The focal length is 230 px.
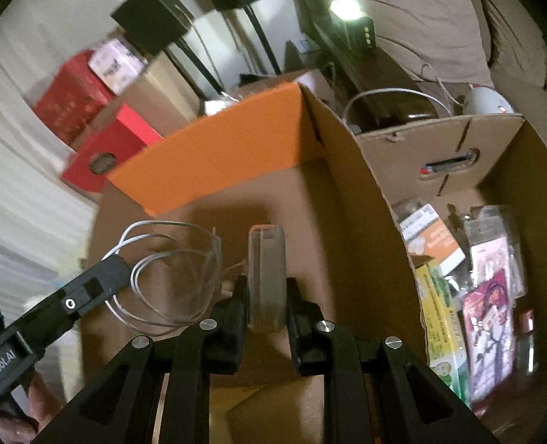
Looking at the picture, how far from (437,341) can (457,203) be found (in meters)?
0.200

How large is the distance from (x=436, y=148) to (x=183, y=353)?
241 millimetres

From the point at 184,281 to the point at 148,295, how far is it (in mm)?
47

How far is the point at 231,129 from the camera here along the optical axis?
0.612ft

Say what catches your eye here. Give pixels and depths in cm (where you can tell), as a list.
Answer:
- case [266, 274]: 10.6 cm
- cable [169, 274]
- box [216, 153]: 20.8 cm

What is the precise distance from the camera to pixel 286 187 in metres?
0.226

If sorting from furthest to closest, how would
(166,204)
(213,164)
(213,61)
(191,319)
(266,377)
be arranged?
(213,61) → (166,204) → (213,164) → (191,319) → (266,377)

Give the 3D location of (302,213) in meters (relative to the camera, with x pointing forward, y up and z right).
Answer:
(0.209, 0.008, 0.027)

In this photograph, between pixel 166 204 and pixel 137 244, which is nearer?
pixel 137 244

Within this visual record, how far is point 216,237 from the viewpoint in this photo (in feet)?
0.730

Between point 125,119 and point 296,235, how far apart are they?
1.769 feet

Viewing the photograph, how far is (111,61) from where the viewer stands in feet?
1.211

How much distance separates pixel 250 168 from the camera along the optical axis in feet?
0.762

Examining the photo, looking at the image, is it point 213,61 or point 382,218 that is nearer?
point 382,218

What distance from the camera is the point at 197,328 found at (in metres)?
0.074

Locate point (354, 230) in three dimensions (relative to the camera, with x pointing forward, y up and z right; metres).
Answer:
(0.173, -0.007, 0.065)

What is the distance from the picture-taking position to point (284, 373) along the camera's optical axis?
0.154 m

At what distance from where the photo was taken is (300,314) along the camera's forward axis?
0.088 meters
